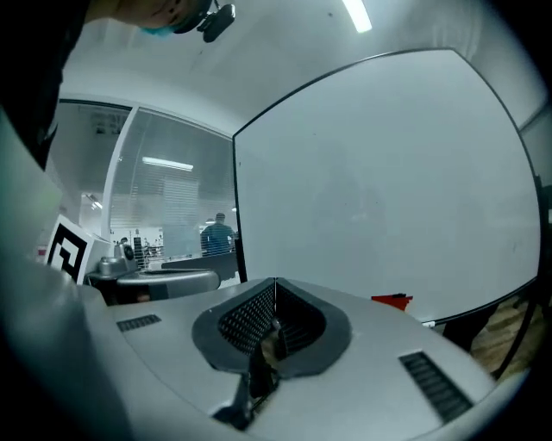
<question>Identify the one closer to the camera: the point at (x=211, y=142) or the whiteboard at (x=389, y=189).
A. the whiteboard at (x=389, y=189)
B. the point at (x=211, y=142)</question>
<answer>A</answer>
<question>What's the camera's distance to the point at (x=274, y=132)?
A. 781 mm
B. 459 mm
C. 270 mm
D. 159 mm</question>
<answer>B</answer>
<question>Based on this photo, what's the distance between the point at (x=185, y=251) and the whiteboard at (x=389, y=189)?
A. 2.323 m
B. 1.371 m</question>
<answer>B</answer>
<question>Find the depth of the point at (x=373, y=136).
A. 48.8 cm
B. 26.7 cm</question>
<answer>B</answer>
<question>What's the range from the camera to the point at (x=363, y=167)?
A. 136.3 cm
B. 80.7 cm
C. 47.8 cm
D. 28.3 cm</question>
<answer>D</answer>
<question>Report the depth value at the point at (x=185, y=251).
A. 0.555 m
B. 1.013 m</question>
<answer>B</answer>
